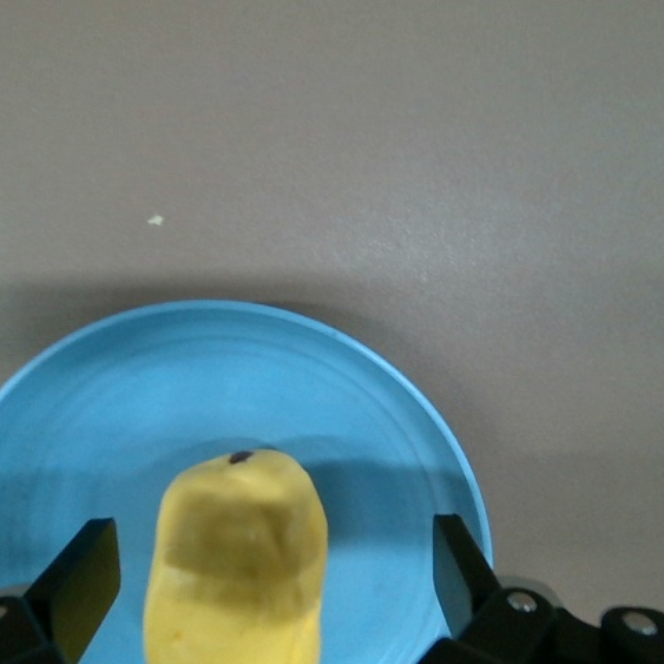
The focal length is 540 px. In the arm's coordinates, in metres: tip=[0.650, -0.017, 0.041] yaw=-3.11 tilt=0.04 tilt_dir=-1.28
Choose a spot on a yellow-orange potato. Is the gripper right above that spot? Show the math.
Yellow-orange potato: at (237, 560)
Where the gripper would land: (276, 529)
Error right in the image ≈ -0.012 m
Error up in the image ≈ -0.008 m
Image right, in the arm's axes = (cos(yaw), sin(yaw)) = (cos(-3.11), sin(-3.11)) = (-1.000, -0.032)
Image up, in the arm's axes = (-sin(yaw), cos(yaw)) = (0.032, -1.000)
Move = error right * image right + error up * image up = -0.012 * (-1.000, -0.032) + (-0.008) * (0.032, -1.000) = (0.012, 0.008) m
Target = tip + move = (0.650, -0.017) + (0.012, 0.008) = (0.662, -0.009) m
Distance to move = sqrt(0.012^2 + 0.008^2) = 0.014 m
Lined up (within 0.02 m)? 0.014 < 0.02, so yes
